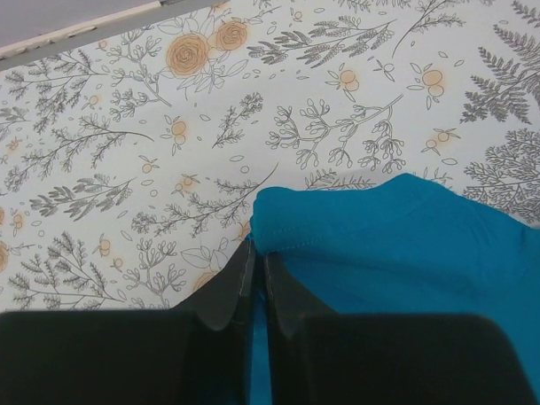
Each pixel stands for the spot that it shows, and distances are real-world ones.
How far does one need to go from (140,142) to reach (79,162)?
63mm

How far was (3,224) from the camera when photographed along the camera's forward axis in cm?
31.5

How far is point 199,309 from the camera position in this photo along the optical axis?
3.00 inches

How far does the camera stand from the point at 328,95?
0.260 meters

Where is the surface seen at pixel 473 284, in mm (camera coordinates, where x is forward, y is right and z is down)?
(204, 120, 48)

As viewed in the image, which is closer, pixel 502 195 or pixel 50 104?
pixel 502 195

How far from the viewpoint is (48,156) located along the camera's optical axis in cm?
31.4

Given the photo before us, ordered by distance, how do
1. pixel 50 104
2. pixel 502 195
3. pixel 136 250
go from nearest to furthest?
pixel 502 195
pixel 136 250
pixel 50 104

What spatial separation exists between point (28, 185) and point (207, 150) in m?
0.180

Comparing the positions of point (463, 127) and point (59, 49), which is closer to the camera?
point (463, 127)

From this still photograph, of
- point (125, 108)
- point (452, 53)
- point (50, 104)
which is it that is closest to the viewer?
point (452, 53)

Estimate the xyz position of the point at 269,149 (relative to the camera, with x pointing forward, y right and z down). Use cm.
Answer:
(26.4, -0.1, -4.0)

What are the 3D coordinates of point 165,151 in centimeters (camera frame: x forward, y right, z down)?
(28.5, -8.6, -4.2)

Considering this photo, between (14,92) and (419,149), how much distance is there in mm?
376

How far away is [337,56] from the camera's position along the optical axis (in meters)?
0.263

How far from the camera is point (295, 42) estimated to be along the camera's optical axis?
0.894 feet

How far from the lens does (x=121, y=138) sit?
298mm

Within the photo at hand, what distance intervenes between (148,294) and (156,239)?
4.4cm

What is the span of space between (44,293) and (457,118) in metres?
0.354

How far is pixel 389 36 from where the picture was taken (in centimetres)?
25.6

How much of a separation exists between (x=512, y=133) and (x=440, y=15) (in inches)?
3.85

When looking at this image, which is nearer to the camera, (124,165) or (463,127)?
(463,127)

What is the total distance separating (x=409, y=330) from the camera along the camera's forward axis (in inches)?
1.26
